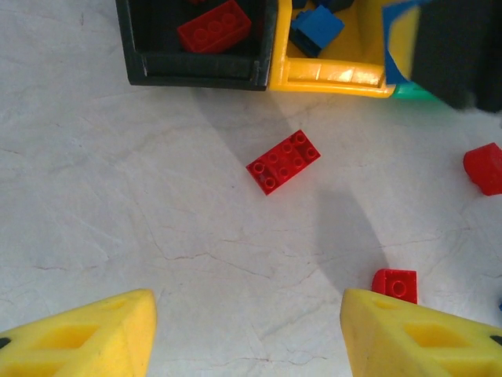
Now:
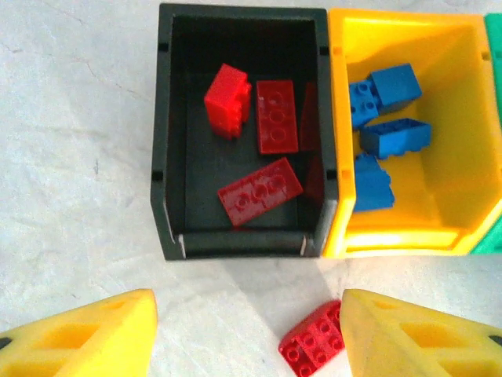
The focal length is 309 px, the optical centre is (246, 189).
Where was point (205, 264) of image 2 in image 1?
[181, 104]
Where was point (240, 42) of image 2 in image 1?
out of view
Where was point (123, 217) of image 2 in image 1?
[106, 61]
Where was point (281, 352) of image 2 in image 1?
[248, 170]
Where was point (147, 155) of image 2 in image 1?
hidden
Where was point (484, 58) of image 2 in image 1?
out of view
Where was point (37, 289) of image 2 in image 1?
[22, 117]
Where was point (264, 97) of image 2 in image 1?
out of view
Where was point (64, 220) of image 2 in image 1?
[50, 61]
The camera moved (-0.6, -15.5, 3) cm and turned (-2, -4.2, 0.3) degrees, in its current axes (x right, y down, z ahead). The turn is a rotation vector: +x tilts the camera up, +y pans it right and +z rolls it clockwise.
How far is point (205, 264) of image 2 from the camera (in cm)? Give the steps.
In image 1: (181, 104)
Lens distortion: small
Corrected for the turn = (181, 104) rotated by (2, 4.2, -0.3) degrees = (203, 94)
Shift in y = 94 - 264 = -170 px
Pixels from centre = 94 - 189 = -95 px
Depth = (focal length * move down - pixels from centre * move ahead) / shift = (309 * (-15.5) - (-95) * 3) / (-170) = (-4789.5 - (-285)) / (-170) = -4504.5 / (-170) = 26.5 cm
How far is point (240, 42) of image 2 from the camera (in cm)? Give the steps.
In image 1: out of view, so can't triangulate
Depth by eye ≈ 24.3 cm
